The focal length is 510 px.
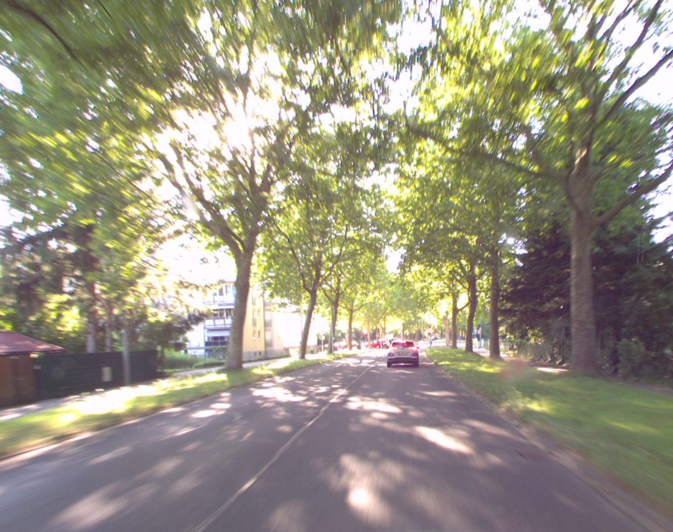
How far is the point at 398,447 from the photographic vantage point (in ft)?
22.2

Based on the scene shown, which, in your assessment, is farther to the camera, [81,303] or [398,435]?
[81,303]

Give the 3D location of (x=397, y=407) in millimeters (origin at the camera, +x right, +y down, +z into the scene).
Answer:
(1366, 3099, 10870)

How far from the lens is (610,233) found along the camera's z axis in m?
23.5

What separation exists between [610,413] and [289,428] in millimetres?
5425

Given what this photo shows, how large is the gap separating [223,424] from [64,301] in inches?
953

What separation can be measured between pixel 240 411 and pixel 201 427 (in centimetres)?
202

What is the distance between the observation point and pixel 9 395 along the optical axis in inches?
763

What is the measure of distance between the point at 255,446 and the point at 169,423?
3225mm

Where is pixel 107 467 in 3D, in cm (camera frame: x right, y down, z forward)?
(-279, 246, 625)

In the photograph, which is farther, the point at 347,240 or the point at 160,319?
the point at 347,240

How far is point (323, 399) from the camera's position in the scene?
12919mm

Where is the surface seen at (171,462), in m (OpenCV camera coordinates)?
(-2.08, 2.46, 6.37)

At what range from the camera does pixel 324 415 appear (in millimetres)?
9958

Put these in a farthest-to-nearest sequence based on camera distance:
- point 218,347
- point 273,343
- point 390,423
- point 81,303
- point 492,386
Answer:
point 273,343 > point 218,347 > point 81,303 > point 492,386 > point 390,423

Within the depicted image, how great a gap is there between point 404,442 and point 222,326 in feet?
181

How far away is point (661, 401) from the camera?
8.70 m

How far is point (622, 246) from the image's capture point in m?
23.5

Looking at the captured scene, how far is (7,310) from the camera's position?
28.9 m

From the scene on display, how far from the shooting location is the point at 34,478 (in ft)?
19.0

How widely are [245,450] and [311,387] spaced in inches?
377

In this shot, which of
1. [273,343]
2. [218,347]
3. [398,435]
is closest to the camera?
[398,435]

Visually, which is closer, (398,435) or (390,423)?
(398,435)
